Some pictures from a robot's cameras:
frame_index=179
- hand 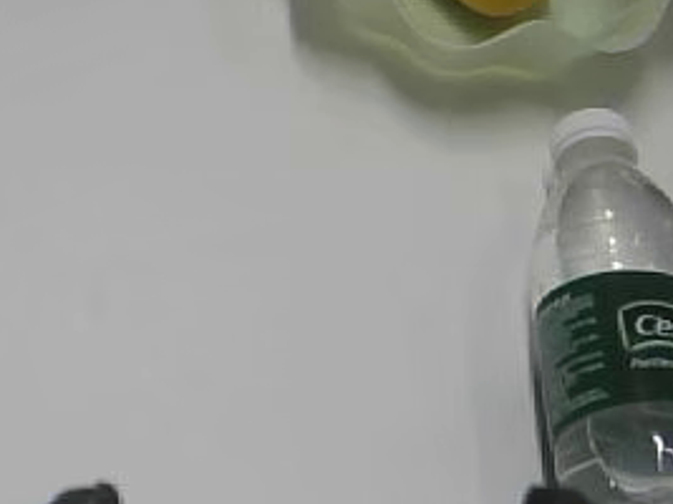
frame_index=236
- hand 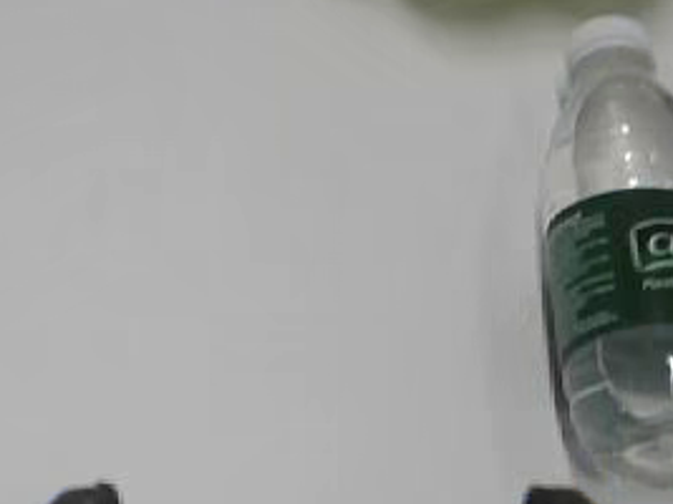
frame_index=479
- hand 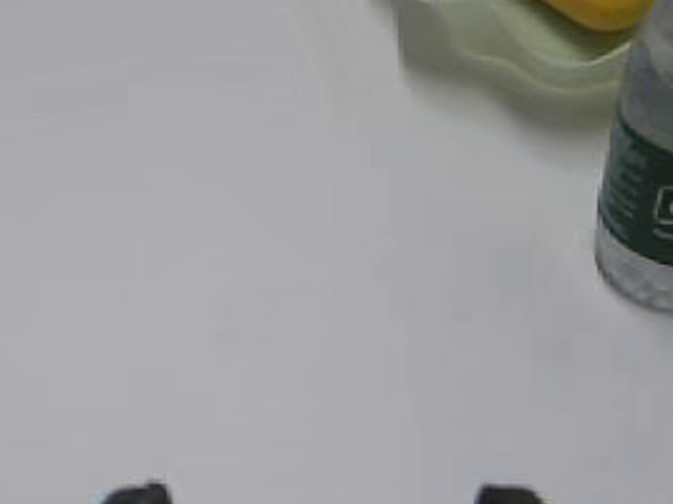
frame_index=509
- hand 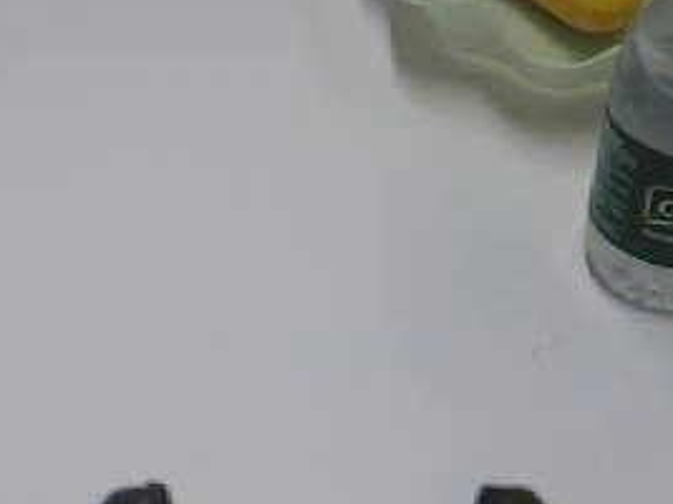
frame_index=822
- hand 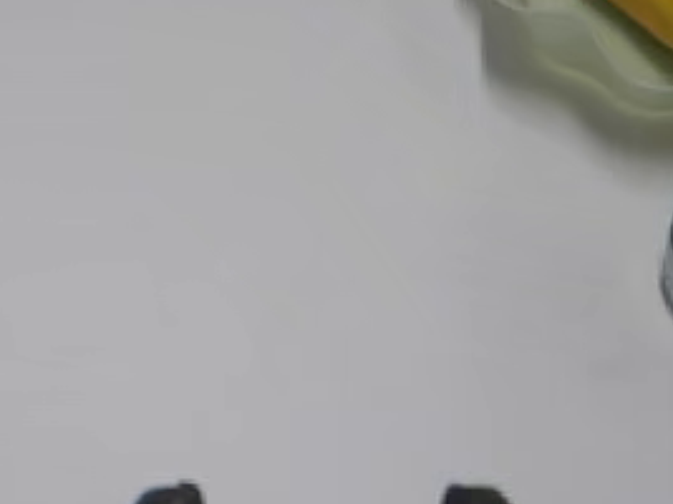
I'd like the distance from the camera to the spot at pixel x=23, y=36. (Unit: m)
0.560 m

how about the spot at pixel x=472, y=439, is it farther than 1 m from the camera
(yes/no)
No

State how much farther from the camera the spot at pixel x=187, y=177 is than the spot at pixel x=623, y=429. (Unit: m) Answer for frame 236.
0.082 m

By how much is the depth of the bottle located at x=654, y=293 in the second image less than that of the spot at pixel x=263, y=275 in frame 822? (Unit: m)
0.099 m

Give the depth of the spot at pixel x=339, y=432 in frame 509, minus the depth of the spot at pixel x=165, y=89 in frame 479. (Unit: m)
-0.127 m

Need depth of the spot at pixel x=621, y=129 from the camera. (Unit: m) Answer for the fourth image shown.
0.420 m

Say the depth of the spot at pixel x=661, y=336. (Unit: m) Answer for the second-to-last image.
0.454 m

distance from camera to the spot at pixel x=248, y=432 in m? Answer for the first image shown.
0.412 m

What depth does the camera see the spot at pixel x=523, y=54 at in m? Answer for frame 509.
0.523 m

